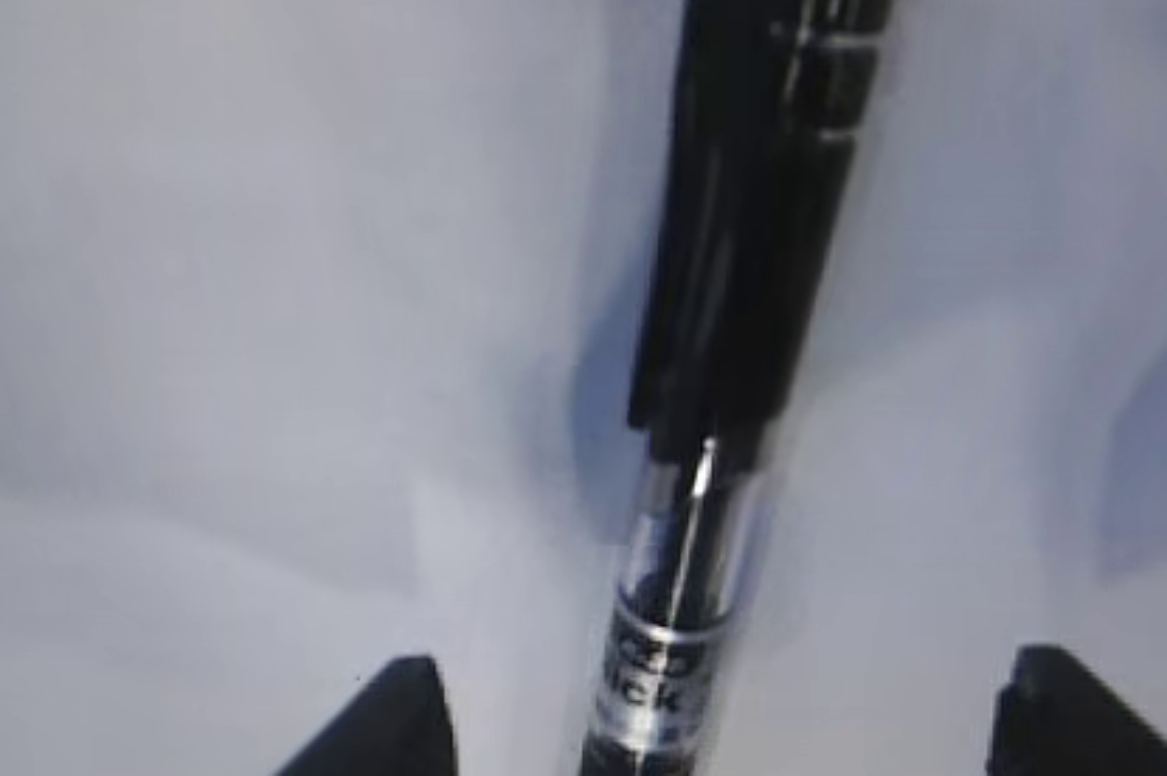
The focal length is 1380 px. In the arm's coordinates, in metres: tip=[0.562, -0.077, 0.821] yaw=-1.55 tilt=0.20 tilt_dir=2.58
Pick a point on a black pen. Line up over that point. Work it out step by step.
Black pen: pixel (718, 431)
Spot straight below the gripper: (724, 591)
Offset right in the image ≈ -0.001 m
Offset up in the image ≈ 0.018 m
Image right, in the arm's axes = (cos(yaw), sin(yaw)) = (cos(-1.55), sin(-1.55)) = (0.021, -1.000)
Image up, in the arm's axes = (-sin(yaw), cos(yaw)) = (1.000, 0.021)
Move = offset right * image right + offset up * image up = -0.001 * (0.021, -1.000) + 0.018 * (1.000, 0.021) = (0.018, 0.001) m
New position = tip + move = (0.562, -0.077) + (0.018, 0.001) = (0.580, -0.076) m
Length of the move = sqrt(0.018^2 + 0.001^2) = 0.018 m
Lined up before the move (within 0.02 m)? 0.018 < 0.02, so yes
